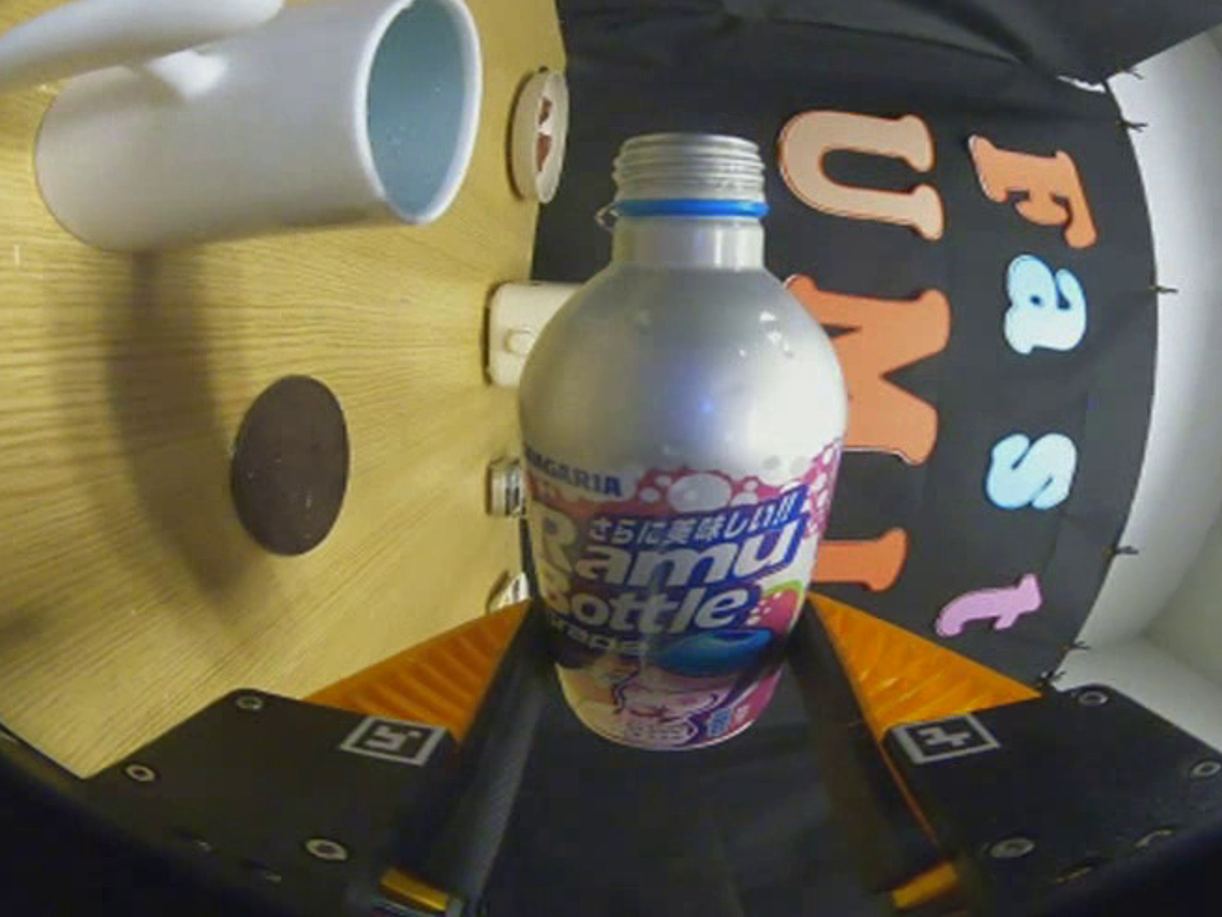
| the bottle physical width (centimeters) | 6 |
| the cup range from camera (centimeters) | 9 |
